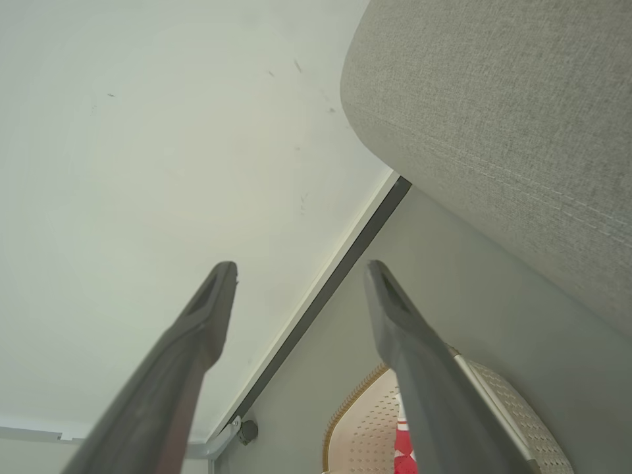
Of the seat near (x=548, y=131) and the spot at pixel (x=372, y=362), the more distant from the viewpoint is the spot at pixel (x=372, y=362).
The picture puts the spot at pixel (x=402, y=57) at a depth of 293 millimetres.
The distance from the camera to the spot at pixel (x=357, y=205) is 717 millimetres.
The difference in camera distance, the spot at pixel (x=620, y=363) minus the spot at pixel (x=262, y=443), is -545 millimetres.
